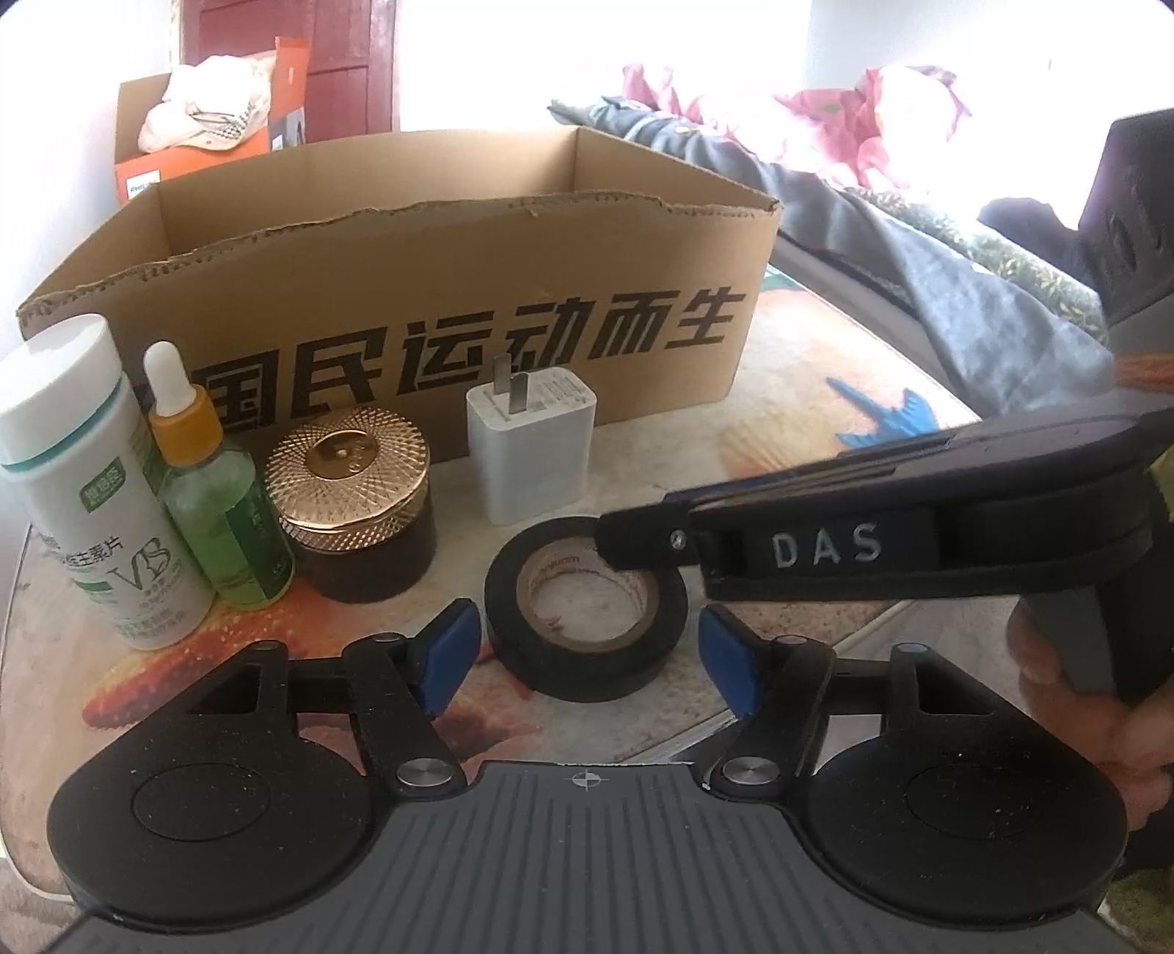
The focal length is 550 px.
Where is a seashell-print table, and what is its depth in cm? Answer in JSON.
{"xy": [808, 410], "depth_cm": 28.9}
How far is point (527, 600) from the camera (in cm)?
16.2
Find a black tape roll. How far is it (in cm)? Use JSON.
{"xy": [588, 661], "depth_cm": 15.0}
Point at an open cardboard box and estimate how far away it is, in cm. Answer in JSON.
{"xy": [441, 294], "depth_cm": 17.2}
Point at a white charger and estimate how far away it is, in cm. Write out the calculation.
Pixel: (532, 452)
Edge pixels: (531, 372), (531, 515)
Apparent size = 515 - 372 = 143 px
Real size: about 5.3 cm
Depth = focal length * real size / apparent size = 550 * 5.3 / 143 = 20.4 cm
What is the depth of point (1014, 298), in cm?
34.5
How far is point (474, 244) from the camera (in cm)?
16.4
